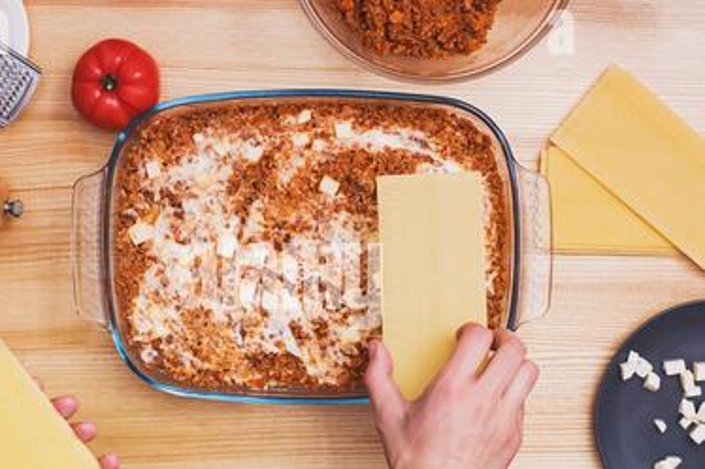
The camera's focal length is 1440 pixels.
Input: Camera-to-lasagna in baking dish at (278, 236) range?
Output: 1159 mm
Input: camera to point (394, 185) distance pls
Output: 1134 mm
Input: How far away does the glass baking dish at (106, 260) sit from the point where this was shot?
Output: 1178 mm
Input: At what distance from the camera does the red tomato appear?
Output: 1176 mm
